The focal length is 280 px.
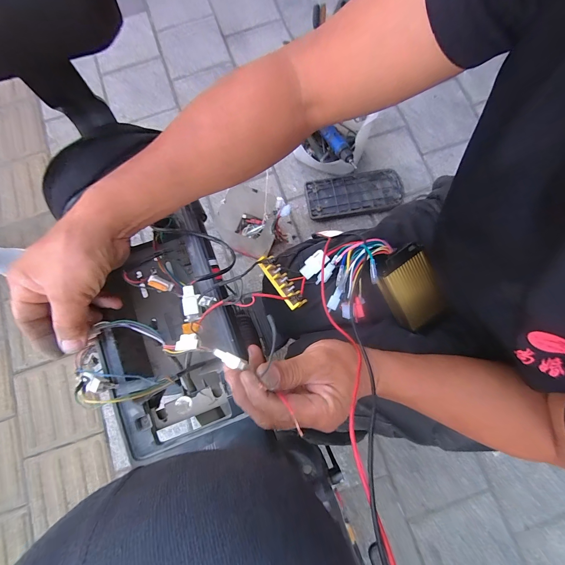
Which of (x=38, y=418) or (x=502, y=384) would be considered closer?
(x=502, y=384)

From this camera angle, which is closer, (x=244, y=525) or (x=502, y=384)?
(x=244, y=525)

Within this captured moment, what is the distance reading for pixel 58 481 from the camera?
0.79 meters

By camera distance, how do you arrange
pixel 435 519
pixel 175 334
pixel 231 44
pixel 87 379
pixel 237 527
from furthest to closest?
pixel 231 44 > pixel 435 519 > pixel 175 334 > pixel 87 379 > pixel 237 527

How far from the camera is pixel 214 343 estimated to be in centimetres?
32.0

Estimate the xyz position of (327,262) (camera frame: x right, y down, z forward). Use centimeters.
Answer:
(6.0, -2.7, 37.6)

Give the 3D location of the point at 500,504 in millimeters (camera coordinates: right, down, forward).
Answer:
(548, 558, 704)

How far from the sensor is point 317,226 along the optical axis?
0.89 meters

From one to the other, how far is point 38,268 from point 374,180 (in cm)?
87.4

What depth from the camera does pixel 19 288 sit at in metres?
0.25

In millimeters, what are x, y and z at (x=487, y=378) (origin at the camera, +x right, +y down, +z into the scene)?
(220, 103, 301)

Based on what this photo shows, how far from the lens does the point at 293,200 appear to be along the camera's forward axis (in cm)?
89.9

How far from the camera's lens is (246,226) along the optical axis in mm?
859

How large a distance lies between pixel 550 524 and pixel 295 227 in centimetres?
101.1

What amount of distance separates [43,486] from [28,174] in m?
0.99

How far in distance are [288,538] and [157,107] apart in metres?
1.19

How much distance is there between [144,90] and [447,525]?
1.57 metres

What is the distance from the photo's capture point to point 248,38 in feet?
3.51

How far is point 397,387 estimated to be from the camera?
29.1 cm

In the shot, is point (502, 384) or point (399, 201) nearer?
point (502, 384)

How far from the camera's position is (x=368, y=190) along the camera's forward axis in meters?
0.87

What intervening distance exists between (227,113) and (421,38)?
0.16m

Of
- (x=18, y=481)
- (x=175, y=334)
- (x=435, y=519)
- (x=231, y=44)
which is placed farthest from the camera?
(x=231, y=44)
